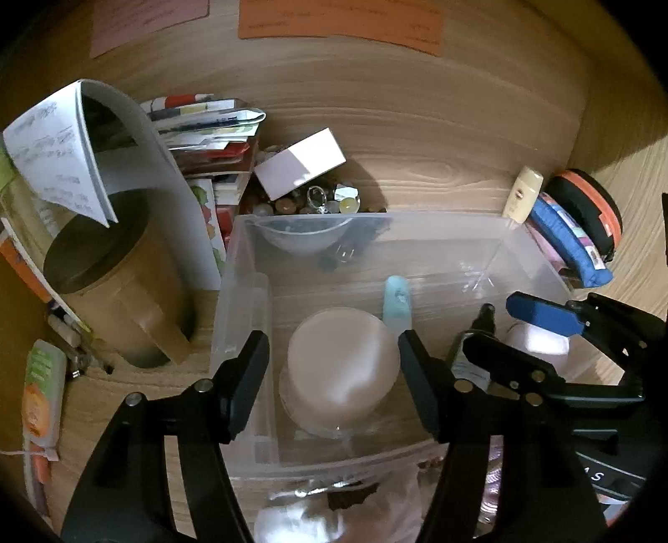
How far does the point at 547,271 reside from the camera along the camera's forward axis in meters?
0.166

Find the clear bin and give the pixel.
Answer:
[443,226]

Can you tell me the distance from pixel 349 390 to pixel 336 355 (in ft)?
0.058

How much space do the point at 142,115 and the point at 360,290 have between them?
21.1 cm

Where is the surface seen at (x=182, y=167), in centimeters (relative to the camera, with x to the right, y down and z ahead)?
(-10.0, -6.8, 13.8)

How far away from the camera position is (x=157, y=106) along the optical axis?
0.166 m

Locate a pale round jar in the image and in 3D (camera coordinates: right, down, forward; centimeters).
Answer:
(340,368), at (0.3, 4.3, 10.8)

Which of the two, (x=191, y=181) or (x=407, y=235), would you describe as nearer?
(x=191, y=181)

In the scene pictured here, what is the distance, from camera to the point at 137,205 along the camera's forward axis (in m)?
0.126

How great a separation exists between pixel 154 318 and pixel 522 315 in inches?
8.53

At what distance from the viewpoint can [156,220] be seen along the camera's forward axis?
5.95 inches

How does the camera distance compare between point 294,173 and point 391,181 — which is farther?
point 391,181

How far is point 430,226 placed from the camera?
0.651ft

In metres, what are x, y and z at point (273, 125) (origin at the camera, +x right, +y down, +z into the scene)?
(-0.062, -0.148, 0.228)

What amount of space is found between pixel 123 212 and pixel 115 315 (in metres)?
0.063

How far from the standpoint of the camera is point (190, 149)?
4.91 inches

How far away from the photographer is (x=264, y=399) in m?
0.154

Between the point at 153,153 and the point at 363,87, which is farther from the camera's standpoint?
the point at 363,87

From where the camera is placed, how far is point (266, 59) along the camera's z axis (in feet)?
0.576
